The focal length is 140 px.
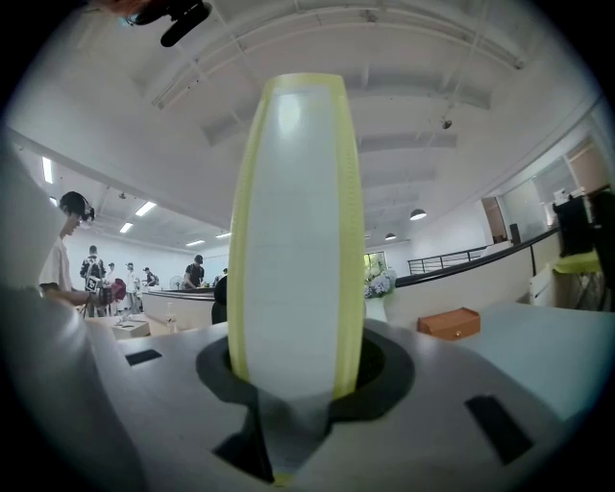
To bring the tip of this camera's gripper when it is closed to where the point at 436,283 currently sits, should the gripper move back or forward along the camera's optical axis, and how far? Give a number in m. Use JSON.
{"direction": "forward", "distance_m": 0.432}

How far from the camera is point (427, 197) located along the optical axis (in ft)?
13.420

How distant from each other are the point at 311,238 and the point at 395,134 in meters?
3.824

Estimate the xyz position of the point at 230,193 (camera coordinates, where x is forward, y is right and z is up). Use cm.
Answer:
(291.7, -172.8, 111.7)

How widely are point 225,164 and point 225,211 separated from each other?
3.430ft

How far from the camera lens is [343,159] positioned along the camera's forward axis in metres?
0.066

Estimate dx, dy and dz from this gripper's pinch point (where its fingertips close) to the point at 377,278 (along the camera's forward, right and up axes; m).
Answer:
(0.364, 0.248, -0.067)

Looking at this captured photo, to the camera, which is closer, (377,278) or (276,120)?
(276,120)

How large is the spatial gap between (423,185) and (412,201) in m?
0.799

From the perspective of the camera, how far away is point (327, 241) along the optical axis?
62 millimetres

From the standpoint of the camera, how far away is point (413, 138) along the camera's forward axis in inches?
94.96

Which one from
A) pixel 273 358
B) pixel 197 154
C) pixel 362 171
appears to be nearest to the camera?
pixel 273 358

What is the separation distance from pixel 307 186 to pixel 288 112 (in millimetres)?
53

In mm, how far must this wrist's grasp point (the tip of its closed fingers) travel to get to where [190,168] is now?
3065

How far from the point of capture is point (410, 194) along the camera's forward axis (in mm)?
4130

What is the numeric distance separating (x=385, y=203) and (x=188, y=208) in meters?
5.509

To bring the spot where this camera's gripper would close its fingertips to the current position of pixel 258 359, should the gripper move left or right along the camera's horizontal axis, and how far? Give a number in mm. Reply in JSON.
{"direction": "left", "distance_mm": 17}

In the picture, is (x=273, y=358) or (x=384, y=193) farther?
(x=384, y=193)

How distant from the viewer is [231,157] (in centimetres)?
266.6

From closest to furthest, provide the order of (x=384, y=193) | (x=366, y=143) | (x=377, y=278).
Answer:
(x=377, y=278) < (x=366, y=143) < (x=384, y=193)

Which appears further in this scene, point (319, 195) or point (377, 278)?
point (377, 278)

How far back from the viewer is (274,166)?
0.214 feet

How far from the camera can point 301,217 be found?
6.3cm

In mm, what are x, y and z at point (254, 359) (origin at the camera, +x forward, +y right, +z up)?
(57, -26, -57)

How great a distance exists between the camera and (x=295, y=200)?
0.063 m

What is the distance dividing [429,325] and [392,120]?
3.477m

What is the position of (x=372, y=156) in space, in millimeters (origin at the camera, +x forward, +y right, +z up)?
(3016, 1553, 2109)
